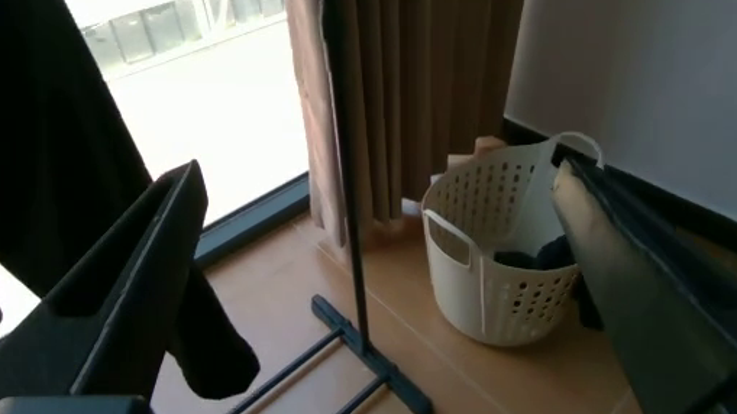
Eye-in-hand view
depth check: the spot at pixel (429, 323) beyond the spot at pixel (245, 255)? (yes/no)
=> No.
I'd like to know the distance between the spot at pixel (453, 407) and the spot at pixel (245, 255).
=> 0.77 m.
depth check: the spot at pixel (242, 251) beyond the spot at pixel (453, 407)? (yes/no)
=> Yes.
